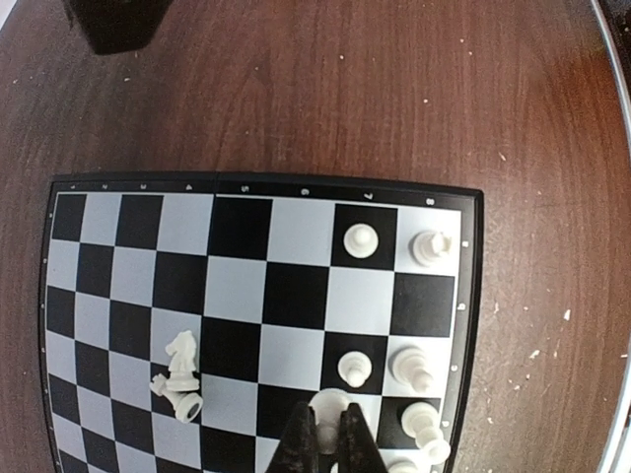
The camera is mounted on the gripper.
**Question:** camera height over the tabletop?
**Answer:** The camera is at 17.8 cm.

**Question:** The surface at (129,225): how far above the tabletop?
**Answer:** Its height is 1.6 cm.

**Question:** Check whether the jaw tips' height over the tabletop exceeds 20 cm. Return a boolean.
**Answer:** False

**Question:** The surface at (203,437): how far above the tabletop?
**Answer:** Its height is 1.7 cm.

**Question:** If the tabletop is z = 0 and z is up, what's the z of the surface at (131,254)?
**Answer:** It's 1.7 cm up.

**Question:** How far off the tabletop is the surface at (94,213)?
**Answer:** It's 1.6 cm up.

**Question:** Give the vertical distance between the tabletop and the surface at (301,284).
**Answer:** Its height is 1.7 cm.

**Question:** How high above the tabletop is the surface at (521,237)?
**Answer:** Its height is 0.0 cm.

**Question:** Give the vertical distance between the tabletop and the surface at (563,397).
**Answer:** Its height is 0.0 cm.

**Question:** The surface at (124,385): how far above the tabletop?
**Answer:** It's 1.7 cm up.

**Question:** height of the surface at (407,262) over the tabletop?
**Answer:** It's 1.6 cm up.

